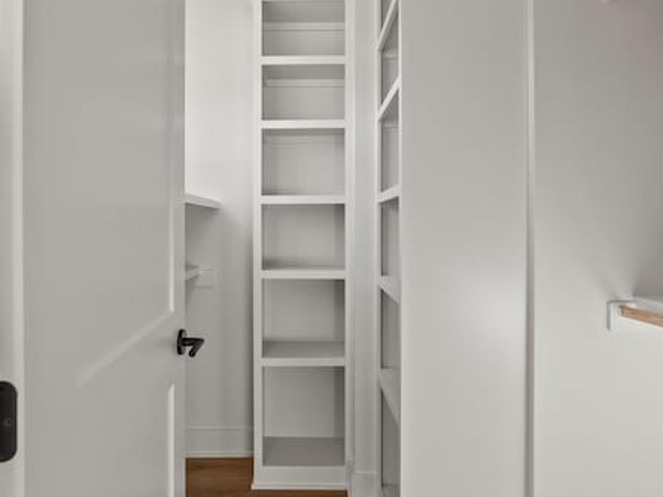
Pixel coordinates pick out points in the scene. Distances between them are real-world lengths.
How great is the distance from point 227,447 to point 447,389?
161 centimetres

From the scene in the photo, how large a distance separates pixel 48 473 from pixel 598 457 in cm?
119

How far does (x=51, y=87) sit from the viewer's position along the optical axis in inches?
24.7

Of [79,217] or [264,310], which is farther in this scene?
[264,310]

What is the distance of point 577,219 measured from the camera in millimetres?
1337

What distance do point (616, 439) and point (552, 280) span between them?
0.40m

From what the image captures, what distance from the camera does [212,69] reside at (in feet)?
8.67

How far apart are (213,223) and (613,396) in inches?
72.1

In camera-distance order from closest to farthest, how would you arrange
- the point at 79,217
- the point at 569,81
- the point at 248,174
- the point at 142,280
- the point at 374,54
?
the point at 79,217
the point at 142,280
the point at 569,81
the point at 374,54
the point at 248,174

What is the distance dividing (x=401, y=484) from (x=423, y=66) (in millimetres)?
1046

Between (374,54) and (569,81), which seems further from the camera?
(374,54)

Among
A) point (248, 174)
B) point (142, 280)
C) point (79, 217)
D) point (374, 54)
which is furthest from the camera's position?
point (248, 174)

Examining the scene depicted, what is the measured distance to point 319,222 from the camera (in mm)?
2667

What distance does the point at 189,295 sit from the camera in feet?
8.74

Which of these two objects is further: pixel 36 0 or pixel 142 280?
pixel 142 280

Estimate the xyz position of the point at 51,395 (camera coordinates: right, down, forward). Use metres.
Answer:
(-0.32, 0.17, 0.64)

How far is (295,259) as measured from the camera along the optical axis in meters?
2.68

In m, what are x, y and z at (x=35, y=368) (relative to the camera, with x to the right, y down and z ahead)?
(-0.32, 0.13, 0.59)

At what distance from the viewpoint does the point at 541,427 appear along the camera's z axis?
1.36 metres

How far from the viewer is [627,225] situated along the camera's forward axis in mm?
1335

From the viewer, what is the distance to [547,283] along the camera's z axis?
1.34m

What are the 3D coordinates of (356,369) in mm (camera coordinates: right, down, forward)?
(101, 494, 2340)

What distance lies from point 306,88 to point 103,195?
1989 millimetres
